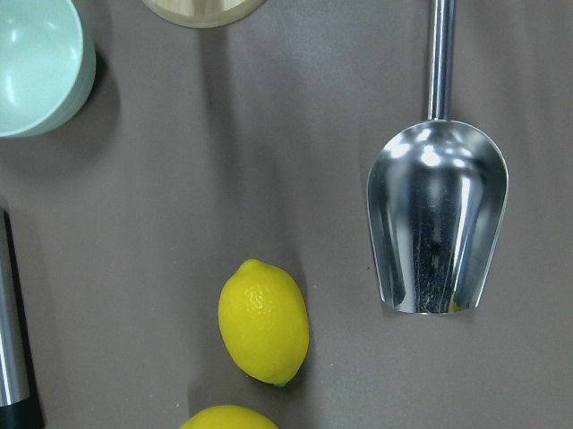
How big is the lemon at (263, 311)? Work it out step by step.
Actual size ≈ 8.4 cm
Endpoints: (263, 263), (263, 381)
Apparent size = 381 − 263 = 118 px
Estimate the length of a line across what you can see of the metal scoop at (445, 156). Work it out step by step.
Actual size ≈ 8.4 cm
Endpoints: (378, 156), (501, 156)
Apparent size = 501 − 378 = 123 px
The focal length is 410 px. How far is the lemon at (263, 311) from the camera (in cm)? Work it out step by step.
Distance from the camera = focal length × actual size / apparent size = 410 × 8.4 / 118 = 29.2 cm
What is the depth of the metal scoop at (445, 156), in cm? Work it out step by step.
Distance from the camera = focal length × actual size / apparent size = 410 × 8.4 / 123 = 28.0 cm
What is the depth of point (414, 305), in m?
0.32
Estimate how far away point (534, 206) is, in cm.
32.6
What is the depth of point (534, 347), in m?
0.32
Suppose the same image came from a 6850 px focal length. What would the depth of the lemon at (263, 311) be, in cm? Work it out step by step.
Distance from the camera = focal length × actual size / apparent size = 6850 × 8.4 / 118 = 487.6 cm
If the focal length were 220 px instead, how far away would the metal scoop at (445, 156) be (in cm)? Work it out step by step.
Distance from the camera = focal length × actual size / apparent size = 220 × 8.4 / 123 = 15.0 cm
